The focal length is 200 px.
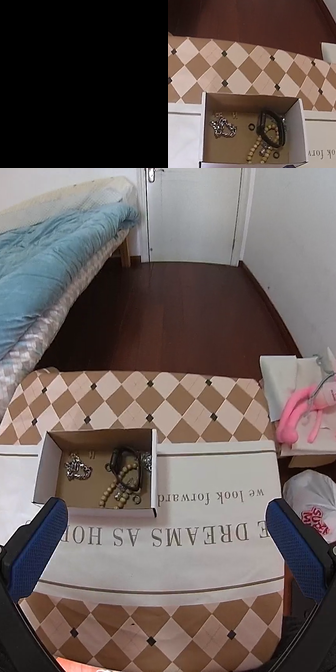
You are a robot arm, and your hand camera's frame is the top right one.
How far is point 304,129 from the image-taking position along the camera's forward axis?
339 millimetres

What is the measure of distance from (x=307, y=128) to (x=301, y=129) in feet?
0.300

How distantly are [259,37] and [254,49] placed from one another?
0.743 metres

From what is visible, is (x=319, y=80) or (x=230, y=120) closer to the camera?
(x=230, y=120)

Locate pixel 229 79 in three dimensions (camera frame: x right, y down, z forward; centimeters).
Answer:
(-5.0, -1.1, 44.2)

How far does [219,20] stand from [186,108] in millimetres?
967

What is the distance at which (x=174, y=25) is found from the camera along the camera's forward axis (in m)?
1.123

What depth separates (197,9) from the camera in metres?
1.250

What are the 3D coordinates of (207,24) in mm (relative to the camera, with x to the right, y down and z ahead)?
(-261, -375, 1185)

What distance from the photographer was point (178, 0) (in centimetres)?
127.5

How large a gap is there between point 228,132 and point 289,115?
13.0cm

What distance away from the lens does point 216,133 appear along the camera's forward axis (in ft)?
1.180

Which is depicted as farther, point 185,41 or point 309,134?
point 185,41

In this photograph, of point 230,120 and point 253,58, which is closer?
point 230,120

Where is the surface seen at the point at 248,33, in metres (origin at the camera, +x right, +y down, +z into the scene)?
(-0.015, -0.312, 1.216)

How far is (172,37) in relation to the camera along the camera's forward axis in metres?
0.471

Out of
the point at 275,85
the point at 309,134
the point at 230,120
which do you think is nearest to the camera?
the point at 230,120

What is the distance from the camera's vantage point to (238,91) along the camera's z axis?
0.430m

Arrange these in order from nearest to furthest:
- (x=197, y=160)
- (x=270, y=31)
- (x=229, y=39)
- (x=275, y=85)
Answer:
(x=197, y=160), (x=275, y=85), (x=229, y=39), (x=270, y=31)

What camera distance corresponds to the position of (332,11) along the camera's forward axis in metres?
1.438

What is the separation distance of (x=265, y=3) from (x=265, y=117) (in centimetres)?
127.6

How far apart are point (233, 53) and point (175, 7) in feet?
3.216

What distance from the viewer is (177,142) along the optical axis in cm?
33.9
